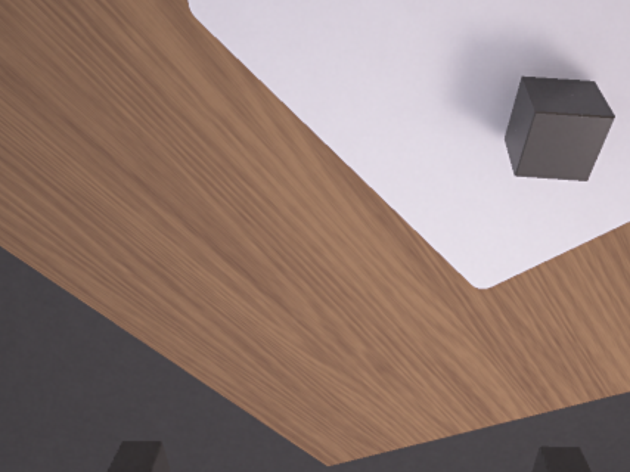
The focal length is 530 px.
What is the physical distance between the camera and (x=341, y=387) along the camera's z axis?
68.1 cm

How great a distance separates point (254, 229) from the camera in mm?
510

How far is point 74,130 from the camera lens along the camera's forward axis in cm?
45.8

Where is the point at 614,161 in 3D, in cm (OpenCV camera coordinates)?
(24.2, -6.0, 41.3)

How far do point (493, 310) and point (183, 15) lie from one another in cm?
40.3

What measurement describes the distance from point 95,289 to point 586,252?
51.3 centimetres

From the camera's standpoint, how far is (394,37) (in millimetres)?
370

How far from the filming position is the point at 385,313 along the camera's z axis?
0.572m

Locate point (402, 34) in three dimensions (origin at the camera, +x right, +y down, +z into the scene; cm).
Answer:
(6.1, -14.0, 36.8)

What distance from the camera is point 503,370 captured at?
24.41 inches

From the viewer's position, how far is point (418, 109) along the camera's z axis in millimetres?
405

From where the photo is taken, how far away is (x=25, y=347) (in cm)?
241.0

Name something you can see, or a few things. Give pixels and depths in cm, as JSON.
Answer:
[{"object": "block", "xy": [556, 129], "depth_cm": 34.4}]
